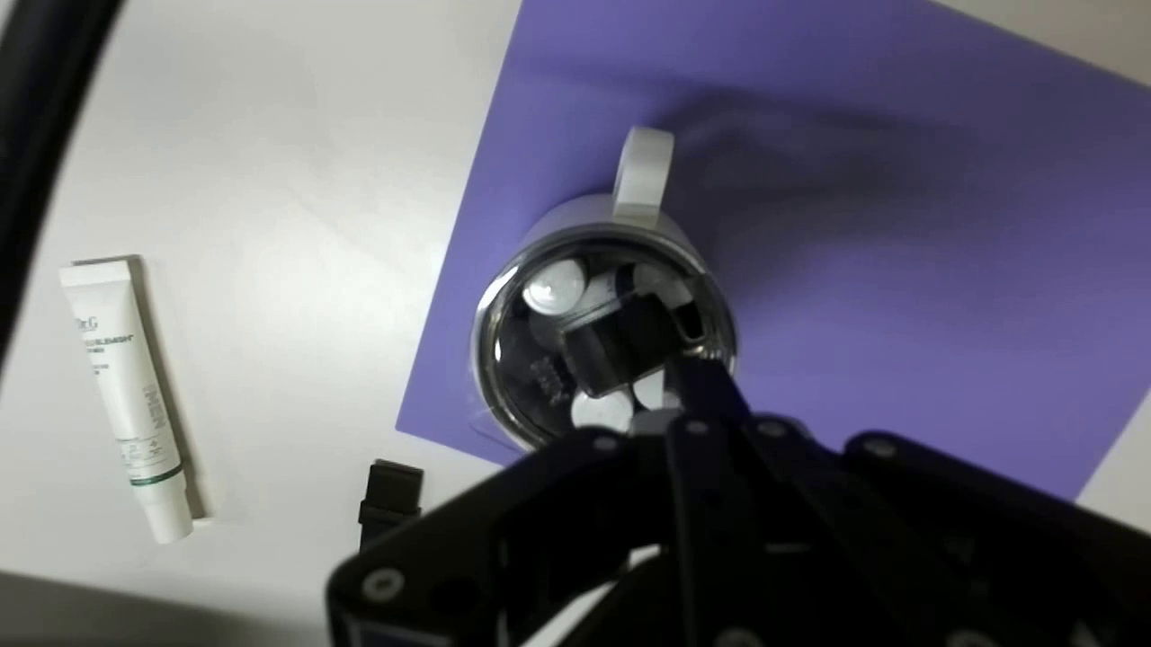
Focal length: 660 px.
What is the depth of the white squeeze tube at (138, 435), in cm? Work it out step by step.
True span ≈ 14.3 cm
Endpoints: (92, 264), (167, 543)
Span in the image = √((167 - 92)² + (543 - 264)²) = 289 px
Depth = focal length · true span / span in the image = 660 · 14.3 / 289 = 32.7 cm
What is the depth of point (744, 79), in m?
0.276
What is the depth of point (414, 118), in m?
0.286
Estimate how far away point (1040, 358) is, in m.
0.307
